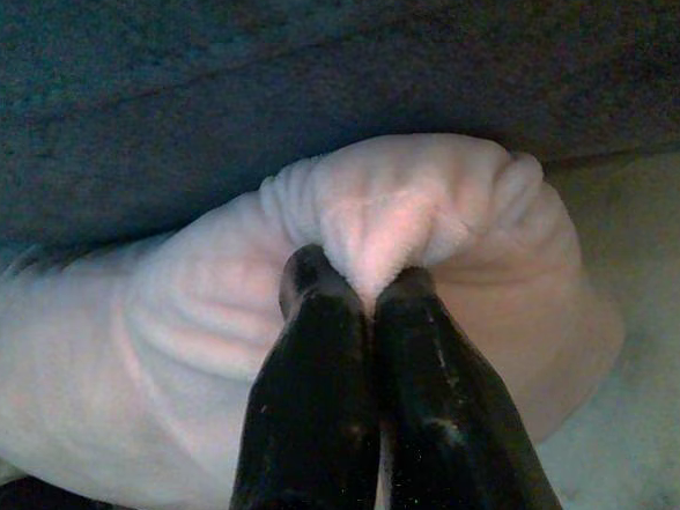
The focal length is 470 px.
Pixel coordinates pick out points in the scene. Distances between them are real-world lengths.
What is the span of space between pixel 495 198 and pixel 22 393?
0.20 metres

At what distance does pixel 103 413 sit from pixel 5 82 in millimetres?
118

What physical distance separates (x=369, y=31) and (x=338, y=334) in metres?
0.05

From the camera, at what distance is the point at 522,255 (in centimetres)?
11.7

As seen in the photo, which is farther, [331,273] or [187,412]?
[187,412]

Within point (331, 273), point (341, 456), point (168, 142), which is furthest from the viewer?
point (168, 142)

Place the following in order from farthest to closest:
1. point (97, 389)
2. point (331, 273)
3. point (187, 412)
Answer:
point (97, 389), point (187, 412), point (331, 273)

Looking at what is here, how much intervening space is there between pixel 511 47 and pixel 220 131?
0.212ft

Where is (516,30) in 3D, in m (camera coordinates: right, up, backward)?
(0.030, 0.038, -0.078)

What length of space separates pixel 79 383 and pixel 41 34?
134 mm

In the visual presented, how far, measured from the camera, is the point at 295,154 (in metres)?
0.12

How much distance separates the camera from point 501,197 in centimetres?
10.4

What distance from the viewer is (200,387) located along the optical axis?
13.1 cm

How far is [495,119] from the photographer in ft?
0.36

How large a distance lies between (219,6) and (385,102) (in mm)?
38

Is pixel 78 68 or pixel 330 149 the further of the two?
pixel 330 149

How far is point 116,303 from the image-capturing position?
16.5 centimetres

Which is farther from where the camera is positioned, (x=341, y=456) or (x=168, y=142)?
(x=168, y=142)

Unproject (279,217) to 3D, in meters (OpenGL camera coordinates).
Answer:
(-0.015, 0.009, -0.114)

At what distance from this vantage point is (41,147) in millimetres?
114

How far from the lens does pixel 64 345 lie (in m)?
0.18

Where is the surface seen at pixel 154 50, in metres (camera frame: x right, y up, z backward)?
(-0.033, 0.036, -0.080)

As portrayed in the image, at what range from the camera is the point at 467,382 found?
62 mm
